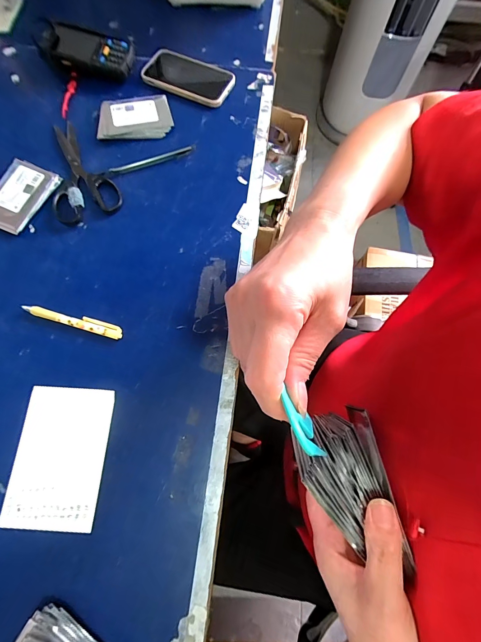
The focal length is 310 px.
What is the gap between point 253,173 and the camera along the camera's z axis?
48.3 cm

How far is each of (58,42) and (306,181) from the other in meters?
1.142

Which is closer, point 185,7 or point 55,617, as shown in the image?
point 55,617

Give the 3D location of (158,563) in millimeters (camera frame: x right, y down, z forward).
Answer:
(-84, 250, 317)

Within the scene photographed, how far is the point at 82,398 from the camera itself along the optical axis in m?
0.368

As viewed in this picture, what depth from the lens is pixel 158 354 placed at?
1.261 ft

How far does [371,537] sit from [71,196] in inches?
20.53

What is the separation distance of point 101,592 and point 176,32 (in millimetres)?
903

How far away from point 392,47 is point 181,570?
162.3cm

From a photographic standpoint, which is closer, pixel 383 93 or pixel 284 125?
pixel 284 125

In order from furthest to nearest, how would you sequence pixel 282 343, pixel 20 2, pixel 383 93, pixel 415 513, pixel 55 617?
pixel 383 93 > pixel 20 2 > pixel 55 617 > pixel 415 513 > pixel 282 343

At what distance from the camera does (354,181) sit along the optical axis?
225 mm

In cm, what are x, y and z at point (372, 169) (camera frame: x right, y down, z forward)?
(10.4, -12.0, 24.2)

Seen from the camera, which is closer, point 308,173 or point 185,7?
point 185,7

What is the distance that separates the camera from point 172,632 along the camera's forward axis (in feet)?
0.982

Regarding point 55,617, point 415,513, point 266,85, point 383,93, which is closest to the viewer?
point 415,513

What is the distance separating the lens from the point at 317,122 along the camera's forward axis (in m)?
1.629

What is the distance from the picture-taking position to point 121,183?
1.518ft

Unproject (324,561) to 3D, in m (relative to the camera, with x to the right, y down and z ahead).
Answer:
(0.061, 0.176, 0.225)

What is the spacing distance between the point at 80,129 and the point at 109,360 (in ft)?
1.289

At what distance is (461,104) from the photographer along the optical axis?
249 millimetres

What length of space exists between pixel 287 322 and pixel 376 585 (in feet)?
0.573

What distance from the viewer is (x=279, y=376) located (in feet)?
0.514
